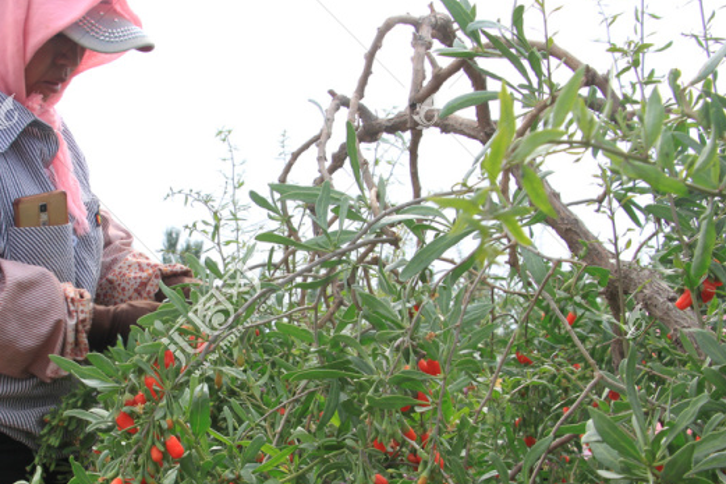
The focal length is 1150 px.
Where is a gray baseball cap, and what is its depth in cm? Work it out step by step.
Location: (107, 31)
Edges: (63, 29), (155, 45)
Size in the image = √((155 - 63)² + (45 - 29)²) = 93 px
True size ≈ 16.2 cm
Distance = focal length · true size / size in the image = 1150 · 16.2 / 93 = 200.3 cm
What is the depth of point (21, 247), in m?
1.95
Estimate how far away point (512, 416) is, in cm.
169.2
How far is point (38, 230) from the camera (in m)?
1.94
